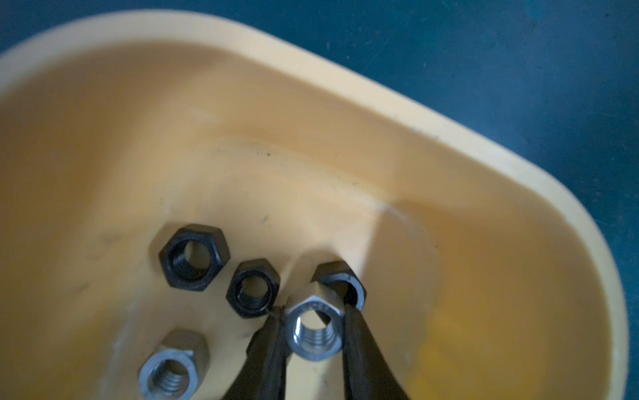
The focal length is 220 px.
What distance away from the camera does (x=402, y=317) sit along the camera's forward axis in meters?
0.116

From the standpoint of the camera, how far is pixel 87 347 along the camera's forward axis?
0.090m

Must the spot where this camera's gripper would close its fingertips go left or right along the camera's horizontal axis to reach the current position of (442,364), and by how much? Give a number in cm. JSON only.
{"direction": "right", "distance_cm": 5.7}

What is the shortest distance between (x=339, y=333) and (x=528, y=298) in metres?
0.065

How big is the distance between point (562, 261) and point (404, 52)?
10.3 cm

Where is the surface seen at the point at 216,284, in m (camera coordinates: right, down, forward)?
(-0.047, 0.040, 0.105)

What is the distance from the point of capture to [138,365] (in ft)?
0.335

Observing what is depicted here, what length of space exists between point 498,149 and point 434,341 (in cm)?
9.5

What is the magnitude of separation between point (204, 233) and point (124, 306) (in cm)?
4.9

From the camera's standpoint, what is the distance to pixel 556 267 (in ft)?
0.206

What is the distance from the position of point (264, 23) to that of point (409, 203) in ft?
0.344

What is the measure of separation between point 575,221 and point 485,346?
0.059 metres

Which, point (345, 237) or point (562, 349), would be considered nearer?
point (562, 349)

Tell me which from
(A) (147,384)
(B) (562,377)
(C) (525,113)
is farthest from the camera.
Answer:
(C) (525,113)

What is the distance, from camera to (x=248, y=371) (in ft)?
0.212

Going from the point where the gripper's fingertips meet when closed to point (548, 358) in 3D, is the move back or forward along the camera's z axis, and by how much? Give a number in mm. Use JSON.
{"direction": "back", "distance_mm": 27}

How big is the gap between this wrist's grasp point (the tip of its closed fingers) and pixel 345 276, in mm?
21

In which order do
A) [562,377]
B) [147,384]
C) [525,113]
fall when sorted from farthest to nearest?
[525,113] → [147,384] → [562,377]

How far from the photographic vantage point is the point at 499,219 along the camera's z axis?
6.9cm

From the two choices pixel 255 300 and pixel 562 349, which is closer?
pixel 562 349

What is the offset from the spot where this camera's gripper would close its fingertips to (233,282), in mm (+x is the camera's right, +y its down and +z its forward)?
(-35, -15, 0)

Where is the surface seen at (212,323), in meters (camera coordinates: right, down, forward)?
(-0.049, 0.058, 0.106)

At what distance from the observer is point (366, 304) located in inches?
4.50

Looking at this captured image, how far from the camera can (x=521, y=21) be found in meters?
0.123

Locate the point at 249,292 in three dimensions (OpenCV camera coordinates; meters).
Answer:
(-0.031, 0.043, 0.105)

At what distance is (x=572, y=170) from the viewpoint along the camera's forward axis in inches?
5.17

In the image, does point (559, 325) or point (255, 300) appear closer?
point (559, 325)
